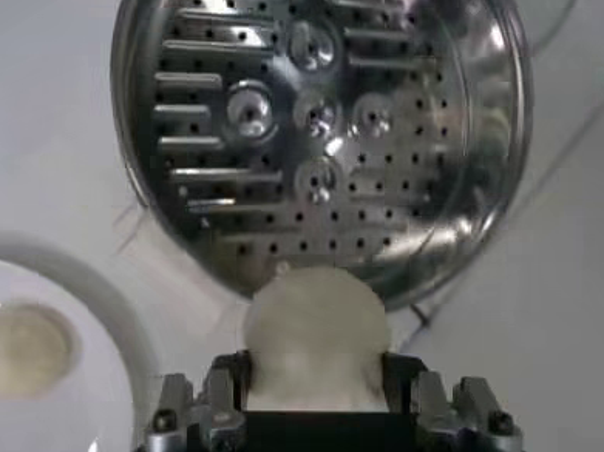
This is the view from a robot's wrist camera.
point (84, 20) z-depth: 482 mm
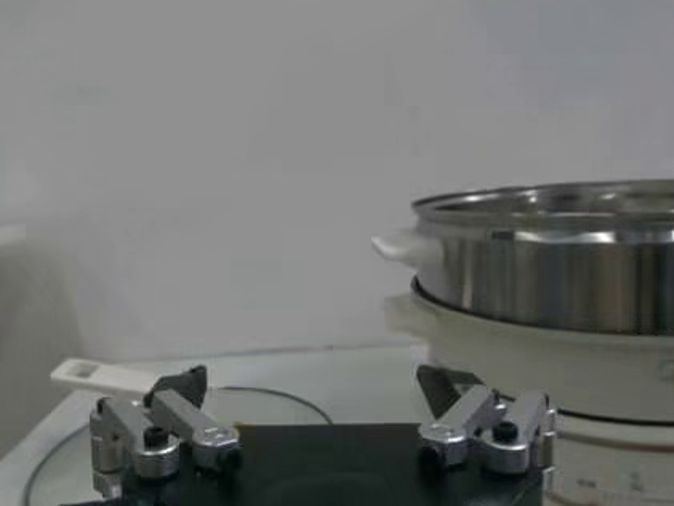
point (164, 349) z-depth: 734 mm
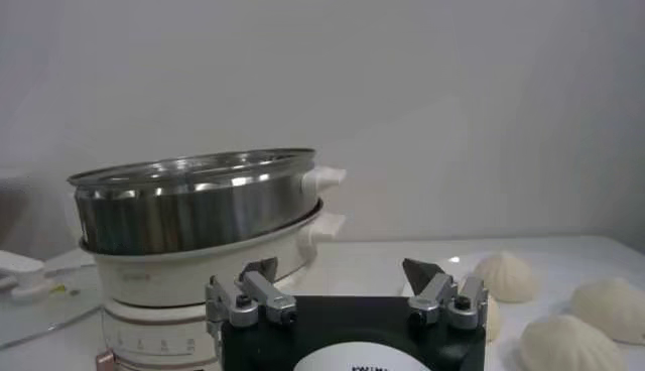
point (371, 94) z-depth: 648 mm
